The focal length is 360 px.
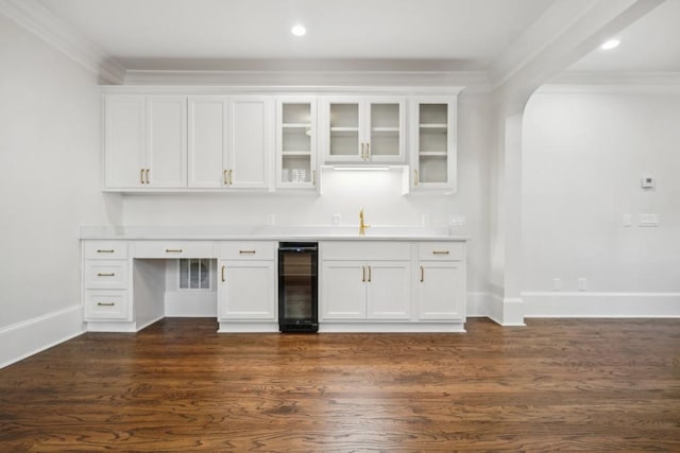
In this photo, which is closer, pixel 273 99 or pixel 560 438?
pixel 560 438

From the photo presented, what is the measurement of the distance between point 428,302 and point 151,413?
7.81 ft

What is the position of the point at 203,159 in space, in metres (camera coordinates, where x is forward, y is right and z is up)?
(3.67, -1.39, 0.68)

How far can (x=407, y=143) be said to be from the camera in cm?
369

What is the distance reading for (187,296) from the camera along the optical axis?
4.03 m

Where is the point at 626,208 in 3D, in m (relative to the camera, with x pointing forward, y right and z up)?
(4.05, 3.22, 0.20)

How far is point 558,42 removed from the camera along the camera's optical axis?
113 inches

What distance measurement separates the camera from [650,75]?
156 inches

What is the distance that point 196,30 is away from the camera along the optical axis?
123 inches

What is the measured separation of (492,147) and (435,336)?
2180mm

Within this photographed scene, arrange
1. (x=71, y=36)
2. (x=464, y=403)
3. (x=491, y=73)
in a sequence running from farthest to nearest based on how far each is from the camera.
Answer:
1. (x=491, y=73)
2. (x=71, y=36)
3. (x=464, y=403)

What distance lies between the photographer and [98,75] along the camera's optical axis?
361cm

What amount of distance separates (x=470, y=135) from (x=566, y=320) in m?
2.28

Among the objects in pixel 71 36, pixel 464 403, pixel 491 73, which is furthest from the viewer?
pixel 491 73

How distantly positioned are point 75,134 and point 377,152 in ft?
9.32

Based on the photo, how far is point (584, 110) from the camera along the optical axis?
13.3 ft

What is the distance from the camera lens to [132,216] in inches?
157

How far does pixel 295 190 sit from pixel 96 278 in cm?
205

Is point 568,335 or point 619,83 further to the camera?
point 619,83

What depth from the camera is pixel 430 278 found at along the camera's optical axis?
3416 mm

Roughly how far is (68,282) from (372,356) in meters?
2.76

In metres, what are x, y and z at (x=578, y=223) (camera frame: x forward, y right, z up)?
(4.06, 2.69, 0.04)

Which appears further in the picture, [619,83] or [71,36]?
[619,83]
